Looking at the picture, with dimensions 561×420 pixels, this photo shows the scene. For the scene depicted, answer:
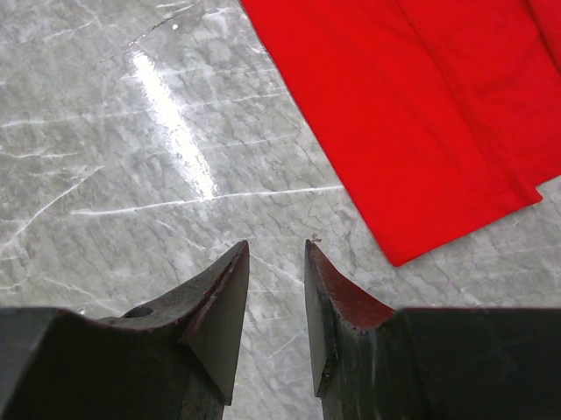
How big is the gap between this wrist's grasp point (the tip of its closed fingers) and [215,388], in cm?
6.7

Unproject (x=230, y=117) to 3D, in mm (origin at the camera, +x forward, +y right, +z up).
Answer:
(267, -44, 70)

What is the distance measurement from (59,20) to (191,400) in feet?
1.10

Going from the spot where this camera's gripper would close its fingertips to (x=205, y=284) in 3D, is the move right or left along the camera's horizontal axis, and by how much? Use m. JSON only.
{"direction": "left", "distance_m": 0.018}

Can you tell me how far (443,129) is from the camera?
0.25 meters

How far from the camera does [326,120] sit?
0.842ft

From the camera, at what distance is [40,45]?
287 millimetres

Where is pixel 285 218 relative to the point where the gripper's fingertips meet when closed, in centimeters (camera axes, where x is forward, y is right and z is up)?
(11.4, 0.4, 1.1)

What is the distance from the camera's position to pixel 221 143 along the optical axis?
0.881 ft

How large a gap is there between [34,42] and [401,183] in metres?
0.32

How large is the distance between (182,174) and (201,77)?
78 millimetres

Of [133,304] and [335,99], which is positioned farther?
[133,304]

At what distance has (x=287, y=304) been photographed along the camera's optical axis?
10.39 inches

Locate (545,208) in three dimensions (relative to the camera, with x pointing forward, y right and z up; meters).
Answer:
(0.240, 0.182, 0.000)

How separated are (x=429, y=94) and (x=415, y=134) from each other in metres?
0.03

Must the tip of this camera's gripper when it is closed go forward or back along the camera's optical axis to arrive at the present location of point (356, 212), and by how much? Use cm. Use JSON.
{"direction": "forward", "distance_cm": 10.7}

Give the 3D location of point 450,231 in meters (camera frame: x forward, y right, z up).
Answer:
(0.244, 0.116, -0.017)

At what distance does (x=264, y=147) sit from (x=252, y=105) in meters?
0.03

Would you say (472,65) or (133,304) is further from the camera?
(133,304)

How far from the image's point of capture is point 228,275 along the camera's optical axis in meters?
0.11

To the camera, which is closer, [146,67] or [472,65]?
[472,65]

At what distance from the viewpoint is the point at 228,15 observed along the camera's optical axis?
26.6 centimetres

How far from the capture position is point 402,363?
0.115 ft

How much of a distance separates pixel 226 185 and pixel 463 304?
0.20 m

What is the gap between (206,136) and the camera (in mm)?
270
